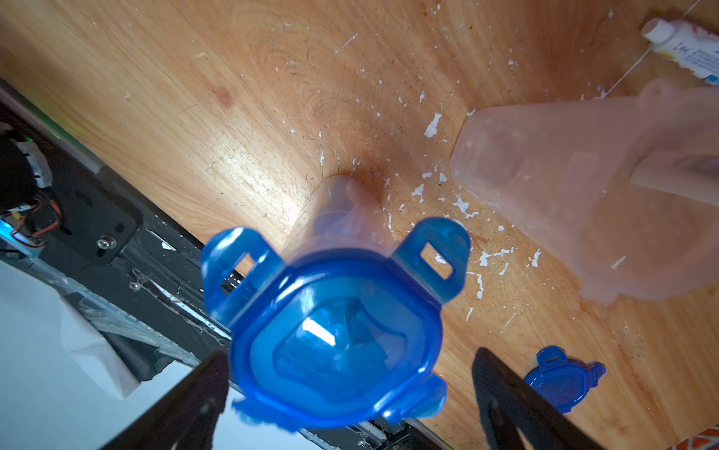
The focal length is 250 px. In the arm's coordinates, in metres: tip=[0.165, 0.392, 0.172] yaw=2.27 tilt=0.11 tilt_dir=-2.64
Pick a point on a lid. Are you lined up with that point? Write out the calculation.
Lid: at (335, 331)
Spot straight below the gripper: (353, 354)
Gap right in the image ≈ -0.007 m
Gap up in the image ≈ 0.011 m
Image right, in the arm's axes = (cos(yaw), sin(yaw)) = (cos(2.27), sin(2.27)) = (-0.644, 0.765)
Image up, in the arm's axes = (-sin(yaw), cos(yaw)) = (-0.765, -0.644)
Move = gap right × image right + gap up × image up = -0.007 × (-0.644, 0.765) + 0.011 × (-0.765, -0.644) = (-0.004, -0.012) m
Target = tip + move = (0.165, 0.392) + (-0.004, -0.012) = (0.161, 0.380) m
Distance to move = √((-0.004)² + (-0.012)²) = 0.013 m
Lined up (within 0.02 m)? 0.013 < 0.02, so yes
